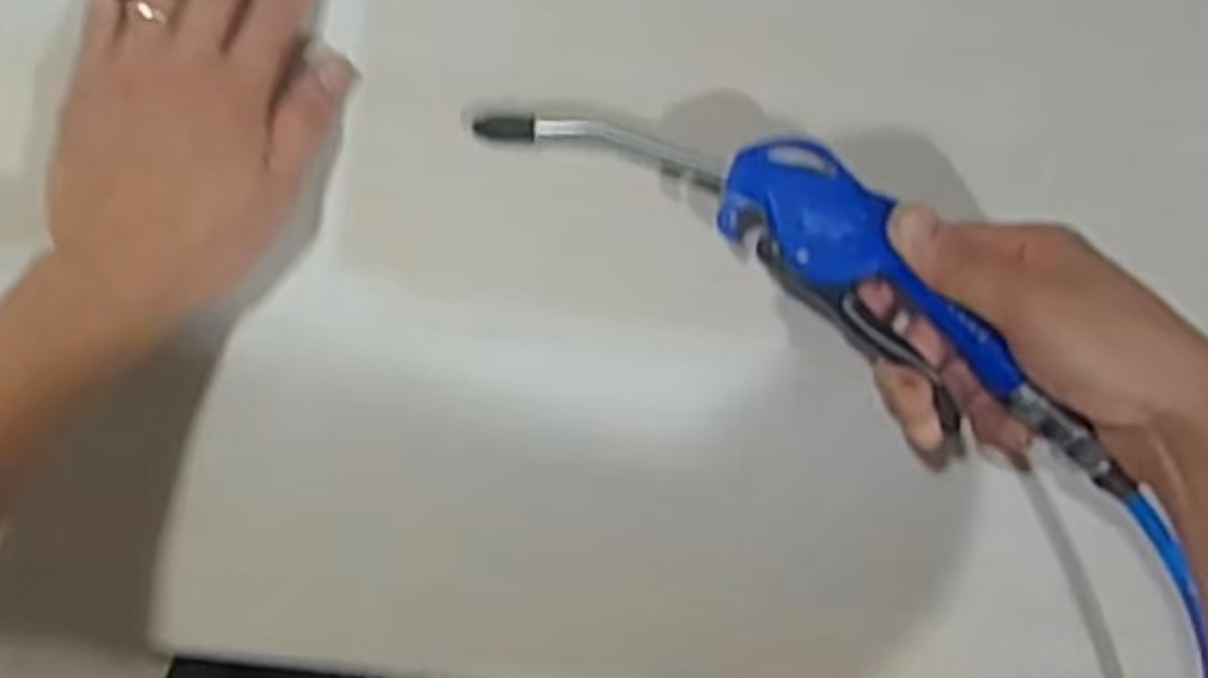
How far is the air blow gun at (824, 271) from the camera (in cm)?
49.7
